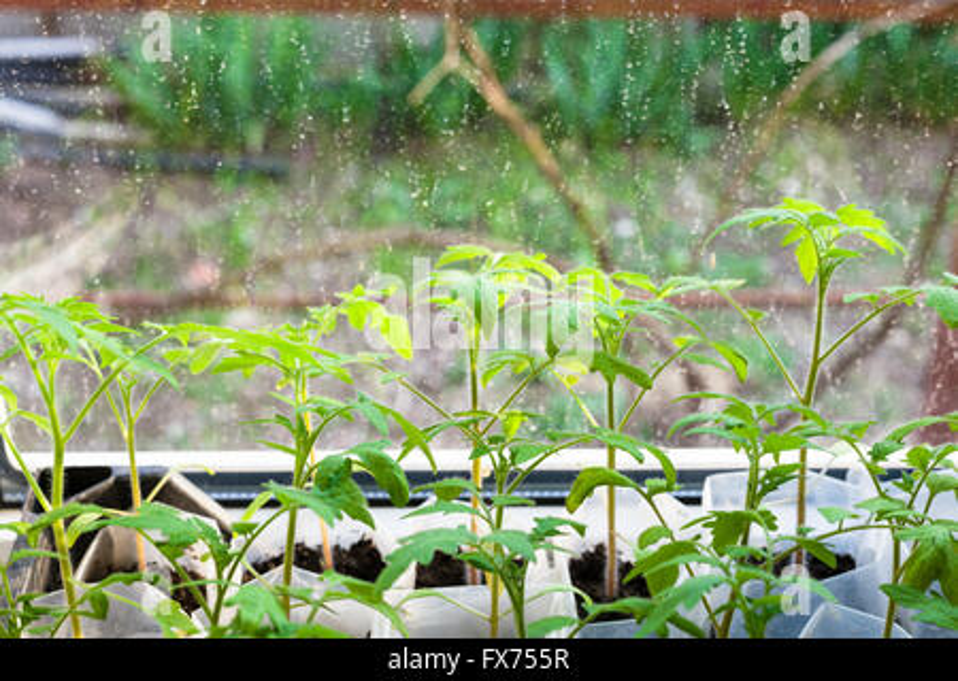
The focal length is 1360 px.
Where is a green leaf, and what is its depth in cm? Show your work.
Position in the image: (384, 471)
Edges: (362, 445), (407, 501)
Size in pixels = sqrt((407 - 362)^2 + (501 - 445)^2) = 72 px
Real size: about 3.5 cm
Distance = focal length * real size / size in pixels = 1360 * 3.5 / 72 = 66.1 cm
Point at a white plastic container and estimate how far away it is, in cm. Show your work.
Position in the image: (477, 607)
Edges: (373, 626), (569, 592)
Size in pixels = sqrt((569 - 373)^2 + (626 - 592)^2) = 199 px
Real size: about 11.5 cm
Distance = focal length * real size / size in pixels = 1360 * 11.5 / 199 = 78.6 cm
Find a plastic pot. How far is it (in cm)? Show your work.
Position in the image: (107, 499)
Edges: (11, 571), (194, 486)
Size in pixels = sqrt((194 - 11)^2 + (571 - 486)^2) = 202 px
Real size: about 13.4 cm
Distance = focal length * real size / size in pixels = 1360 * 13.4 / 202 = 90.2 cm
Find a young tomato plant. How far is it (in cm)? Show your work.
Position in the image: (614, 362)
Edges: (605, 596), (639, 277)
Size in pixels = sqrt((639 - 605)^2 + (596 - 277)^2) = 321 px
Real size: about 18.0 cm
Distance = focal length * real size / size in pixels = 1360 * 18.0 / 321 = 76.3 cm
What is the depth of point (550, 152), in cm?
100.0
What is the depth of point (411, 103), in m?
0.994
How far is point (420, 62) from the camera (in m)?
0.987
